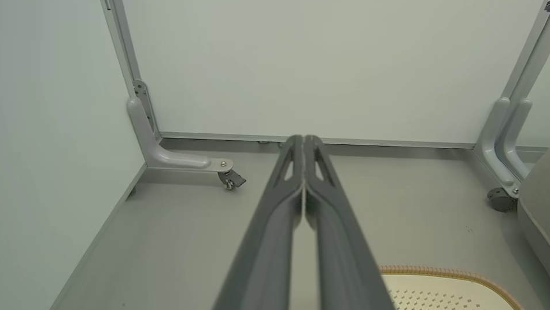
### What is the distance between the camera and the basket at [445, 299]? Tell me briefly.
About 45.4 centimetres from the camera.

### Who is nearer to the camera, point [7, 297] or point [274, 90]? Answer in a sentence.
Point [7, 297] is in front.

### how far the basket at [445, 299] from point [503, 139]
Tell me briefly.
About 56.7 centimetres, straight-line.

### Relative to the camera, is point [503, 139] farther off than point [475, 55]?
yes

